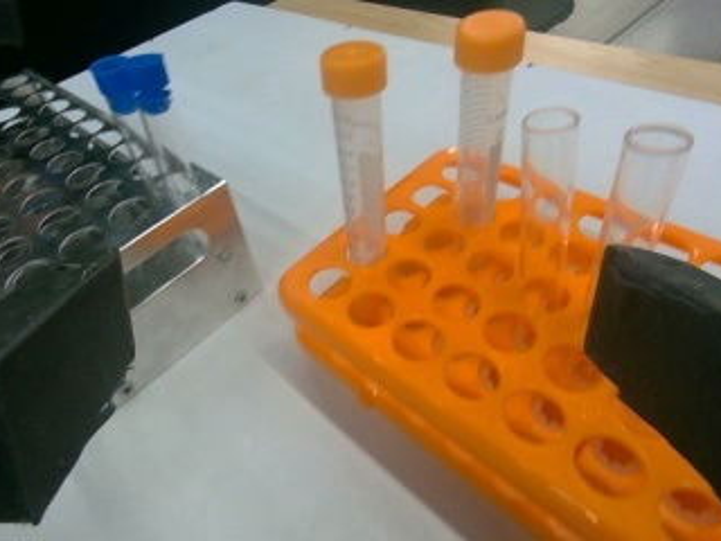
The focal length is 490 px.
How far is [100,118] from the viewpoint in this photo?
0.266m

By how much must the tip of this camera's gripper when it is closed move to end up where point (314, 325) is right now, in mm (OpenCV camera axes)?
(-18, 13, 77)

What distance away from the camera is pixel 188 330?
231mm

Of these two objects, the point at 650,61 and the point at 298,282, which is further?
the point at 650,61

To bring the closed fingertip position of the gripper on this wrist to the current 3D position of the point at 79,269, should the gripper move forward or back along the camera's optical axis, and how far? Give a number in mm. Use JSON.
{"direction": "back", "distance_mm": 38}

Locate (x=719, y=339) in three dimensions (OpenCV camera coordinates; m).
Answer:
(0.048, 0.009, 0.070)

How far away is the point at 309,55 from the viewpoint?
464 millimetres

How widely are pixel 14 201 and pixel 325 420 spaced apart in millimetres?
176

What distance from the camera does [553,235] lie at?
16.4cm

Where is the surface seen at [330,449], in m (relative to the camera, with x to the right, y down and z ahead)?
(-0.013, 0.073, 0.199)

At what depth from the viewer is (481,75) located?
0.157 m

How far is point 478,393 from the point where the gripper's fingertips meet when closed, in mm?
67

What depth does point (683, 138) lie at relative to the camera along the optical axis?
12.8 cm

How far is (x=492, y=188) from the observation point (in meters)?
0.197

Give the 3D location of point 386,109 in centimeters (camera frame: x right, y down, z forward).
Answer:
(1.9, -12.4, 38.0)

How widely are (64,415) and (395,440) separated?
0.153m

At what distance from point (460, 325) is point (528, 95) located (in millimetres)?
259

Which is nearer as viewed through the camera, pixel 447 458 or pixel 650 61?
pixel 447 458

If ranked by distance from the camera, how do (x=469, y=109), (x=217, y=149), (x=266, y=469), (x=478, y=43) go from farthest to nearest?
1. (x=217, y=149)
2. (x=266, y=469)
3. (x=469, y=109)
4. (x=478, y=43)

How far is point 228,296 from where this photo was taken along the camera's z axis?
0.799 ft

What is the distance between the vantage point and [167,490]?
192 millimetres

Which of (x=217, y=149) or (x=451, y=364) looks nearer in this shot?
(x=451, y=364)

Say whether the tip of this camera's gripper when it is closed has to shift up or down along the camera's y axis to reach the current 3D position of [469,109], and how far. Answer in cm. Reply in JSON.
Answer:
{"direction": "up", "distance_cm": 6.4}

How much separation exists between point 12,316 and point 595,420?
0.149 metres

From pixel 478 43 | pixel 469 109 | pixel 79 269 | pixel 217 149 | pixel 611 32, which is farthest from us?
pixel 611 32

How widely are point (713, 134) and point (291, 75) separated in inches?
12.49

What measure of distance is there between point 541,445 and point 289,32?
0.486m
